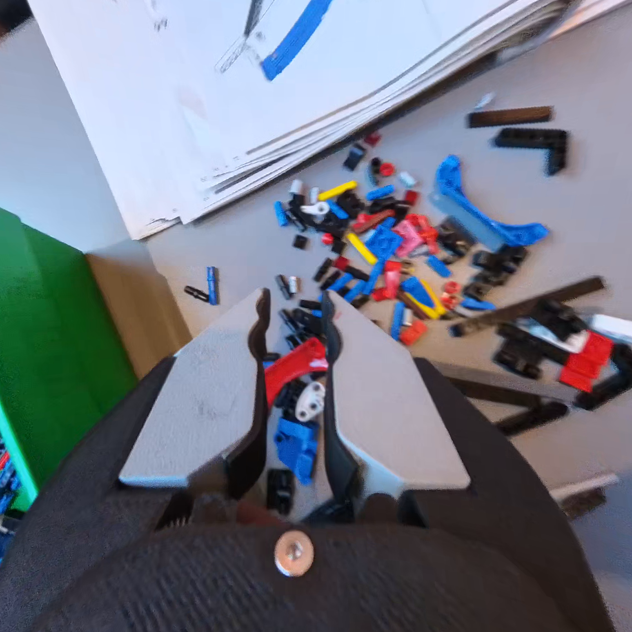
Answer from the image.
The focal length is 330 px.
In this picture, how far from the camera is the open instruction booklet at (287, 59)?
~198 mm
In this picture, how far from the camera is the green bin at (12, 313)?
~124 mm
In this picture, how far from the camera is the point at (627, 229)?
~206 mm
